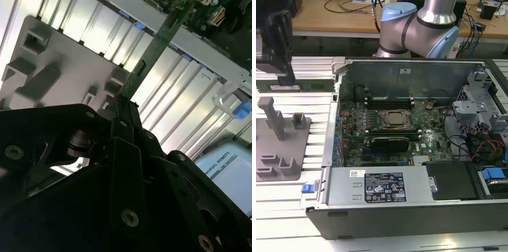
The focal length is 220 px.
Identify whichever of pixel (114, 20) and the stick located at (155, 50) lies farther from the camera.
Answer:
pixel (114, 20)
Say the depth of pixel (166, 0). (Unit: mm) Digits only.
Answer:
328
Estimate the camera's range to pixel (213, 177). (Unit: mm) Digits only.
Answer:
485
